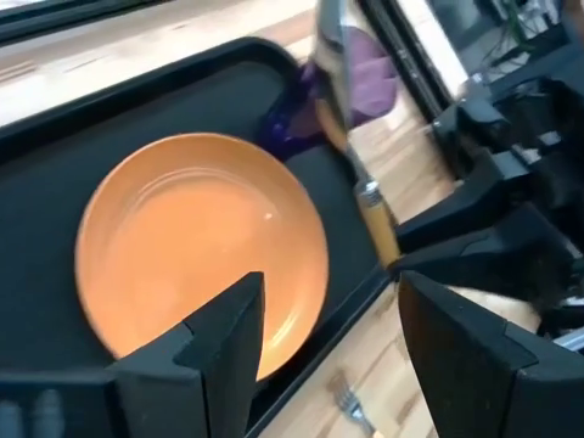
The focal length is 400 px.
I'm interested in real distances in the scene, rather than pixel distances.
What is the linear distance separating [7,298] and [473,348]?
0.368 metres

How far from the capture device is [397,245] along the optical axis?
0.713 ft

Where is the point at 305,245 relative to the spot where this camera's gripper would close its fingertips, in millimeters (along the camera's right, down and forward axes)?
(4, 10, 349)

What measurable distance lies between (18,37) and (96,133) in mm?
106

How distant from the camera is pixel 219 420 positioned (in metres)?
0.067

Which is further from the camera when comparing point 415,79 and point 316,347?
point 415,79

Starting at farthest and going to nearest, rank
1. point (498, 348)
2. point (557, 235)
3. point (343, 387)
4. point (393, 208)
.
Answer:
point (393, 208) > point (343, 387) > point (557, 235) > point (498, 348)

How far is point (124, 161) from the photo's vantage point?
361mm

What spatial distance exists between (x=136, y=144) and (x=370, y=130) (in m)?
0.335

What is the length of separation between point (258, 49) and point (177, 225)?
24.7 cm

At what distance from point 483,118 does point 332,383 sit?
34.7 centimetres

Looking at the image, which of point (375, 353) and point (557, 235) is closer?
point (557, 235)

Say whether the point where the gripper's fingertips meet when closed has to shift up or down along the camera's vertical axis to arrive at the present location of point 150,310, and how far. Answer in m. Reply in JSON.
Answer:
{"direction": "down", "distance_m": 0.066}

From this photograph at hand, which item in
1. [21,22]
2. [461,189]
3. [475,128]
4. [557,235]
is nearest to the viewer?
[557,235]

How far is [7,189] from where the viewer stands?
33.8 cm

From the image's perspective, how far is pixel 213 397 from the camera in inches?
2.45

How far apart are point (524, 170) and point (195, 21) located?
41.4 centimetres

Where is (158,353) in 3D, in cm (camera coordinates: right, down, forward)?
(-2.1, 2.1, 6.2)

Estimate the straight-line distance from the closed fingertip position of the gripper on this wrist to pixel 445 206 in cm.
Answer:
13.4

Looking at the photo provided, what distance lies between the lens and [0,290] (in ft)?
1.053

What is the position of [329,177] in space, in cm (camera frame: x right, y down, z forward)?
(5.0, -5.6, 52.4)

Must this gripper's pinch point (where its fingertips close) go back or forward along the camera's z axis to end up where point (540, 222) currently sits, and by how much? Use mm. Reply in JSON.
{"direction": "forward", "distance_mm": 71}

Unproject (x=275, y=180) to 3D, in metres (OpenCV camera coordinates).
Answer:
(-0.018, -0.044, 0.452)

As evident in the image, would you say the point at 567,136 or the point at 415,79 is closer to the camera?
the point at 567,136

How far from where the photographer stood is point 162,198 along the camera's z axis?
0.398 metres

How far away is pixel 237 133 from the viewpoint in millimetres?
467

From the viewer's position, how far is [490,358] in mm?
64
